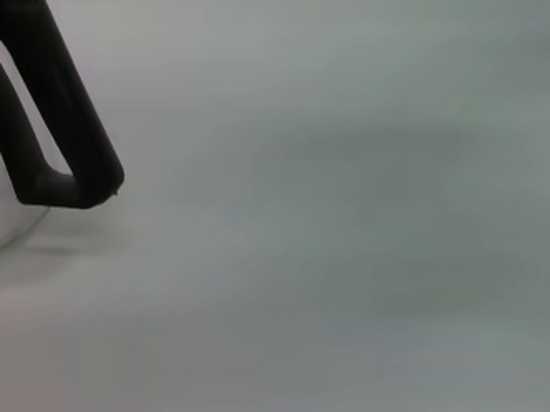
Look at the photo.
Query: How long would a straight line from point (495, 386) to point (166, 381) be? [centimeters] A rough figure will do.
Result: approximately 10 centimeters
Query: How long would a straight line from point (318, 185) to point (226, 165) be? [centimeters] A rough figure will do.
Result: approximately 5 centimeters
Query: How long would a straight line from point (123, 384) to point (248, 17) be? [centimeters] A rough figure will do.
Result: approximately 41 centimeters
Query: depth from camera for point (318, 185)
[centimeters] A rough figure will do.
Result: approximately 44 centimeters
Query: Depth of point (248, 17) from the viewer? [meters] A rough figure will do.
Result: approximately 0.69 meters
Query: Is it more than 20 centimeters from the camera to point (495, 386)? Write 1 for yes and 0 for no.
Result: 1
